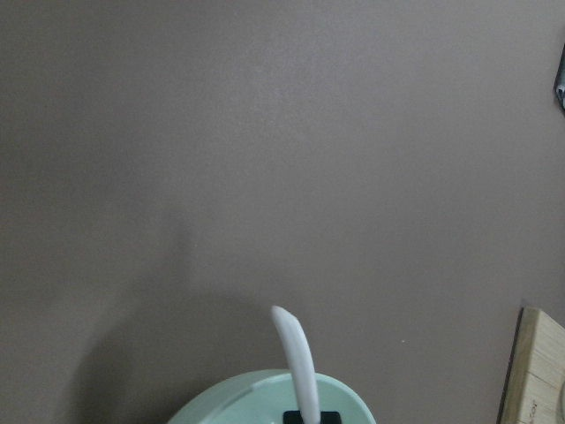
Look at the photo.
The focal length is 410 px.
Input: Now find how far pixel (523,357) is from pixel (68,333).
A: 0.398 metres
B: 0.204 metres
Output: A: 0.398 metres
Input: Judging from the image, how far is pixel (251,95) from pixel (561,58)?
A: 0.448 metres
B: 0.637 metres
Output: A: 0.448 metres
Input: Would you say pixel (29,14) is behind pixel (523,357), depth-wise, from the camera's view?
A: No
B: Yes
Output: A: No
Input: Report the depth value at pixel (131,371).
A: 0.195 metres
B: 0.428 metres
Output: A: 0.195 metres
Input: Is the distance from the camera to pixel (68,333) smaller than the distance from the camera to pixel (251,95)?
A: No
B: Yes
Output: B: Yes
Input: Pixel (312,144) is how far from the camera?
A: 0.136 metres
B: 0.521 metres
C: 0.266 metres
D: 1.021 metres
Output: C: 0.266 metres
Input: Depth of pixel (561,58) from the viewer?
A: 0.216 metres
B: 0.326 metres
C: 0.490 metres
Output: C: 0.490 metres
Input: Report the point-to-point distance between pixel (29,14) and pixel (131,371).
A: 0.167 metres
B: 0.281 metres
C: 0.059 metres
D: 0.099 metres
Output: A: 0.167 metres
